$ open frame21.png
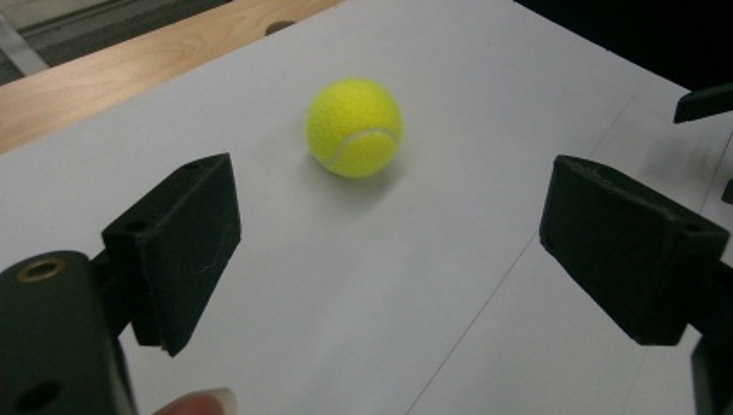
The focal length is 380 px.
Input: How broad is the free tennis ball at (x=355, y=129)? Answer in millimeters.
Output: 62 mm
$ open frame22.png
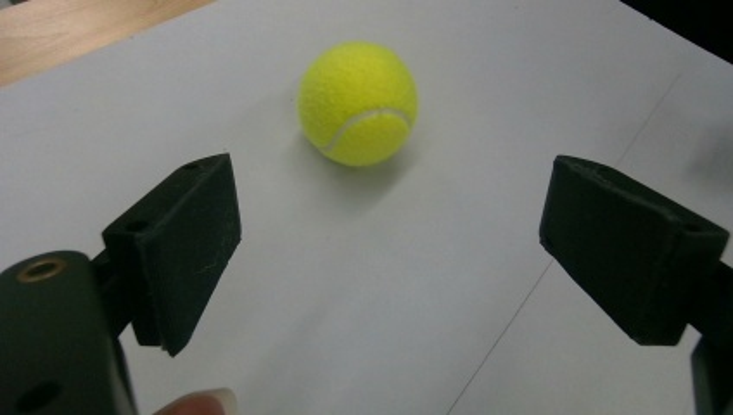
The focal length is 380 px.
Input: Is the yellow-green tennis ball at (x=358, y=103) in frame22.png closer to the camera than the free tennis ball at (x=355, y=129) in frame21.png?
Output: yes
